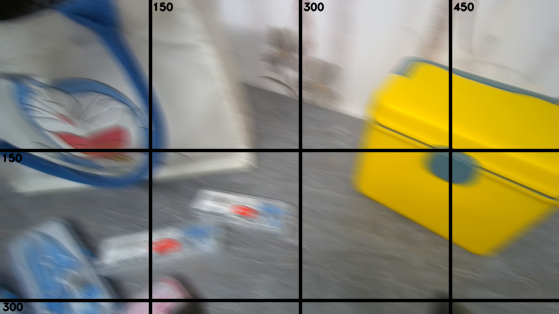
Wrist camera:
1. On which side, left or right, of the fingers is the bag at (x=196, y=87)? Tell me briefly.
For the bag at (x=196, y=87), it's left.
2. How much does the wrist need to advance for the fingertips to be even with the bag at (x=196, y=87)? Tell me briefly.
Looks like 226 mm.
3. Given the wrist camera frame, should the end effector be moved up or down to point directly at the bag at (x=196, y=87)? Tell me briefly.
Needs to go up.
